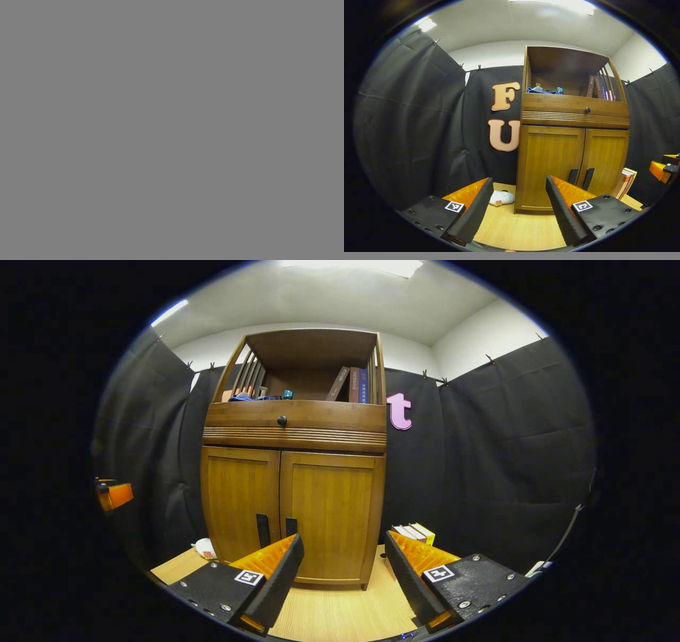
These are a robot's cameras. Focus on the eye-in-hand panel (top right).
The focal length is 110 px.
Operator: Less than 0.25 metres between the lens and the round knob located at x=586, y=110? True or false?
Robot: false
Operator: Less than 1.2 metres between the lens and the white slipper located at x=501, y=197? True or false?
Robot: true
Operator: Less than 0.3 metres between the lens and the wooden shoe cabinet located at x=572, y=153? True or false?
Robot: false
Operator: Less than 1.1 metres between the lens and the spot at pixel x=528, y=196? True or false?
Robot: true
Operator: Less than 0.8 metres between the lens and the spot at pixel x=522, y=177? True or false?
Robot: true
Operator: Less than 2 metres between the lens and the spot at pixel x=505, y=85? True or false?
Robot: true
